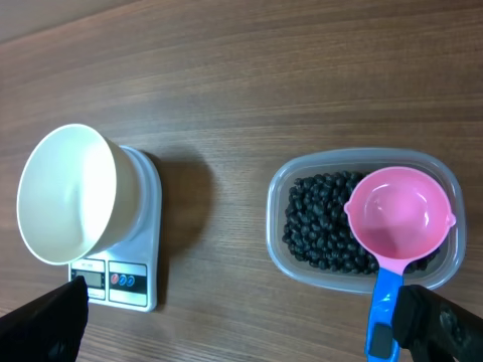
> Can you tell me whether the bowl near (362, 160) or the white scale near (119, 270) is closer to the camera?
The bowl
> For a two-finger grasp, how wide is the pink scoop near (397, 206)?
7.4 centimetres
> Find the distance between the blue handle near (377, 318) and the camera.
25.3 centimetres
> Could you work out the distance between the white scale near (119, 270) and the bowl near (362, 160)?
33.9 centimetres
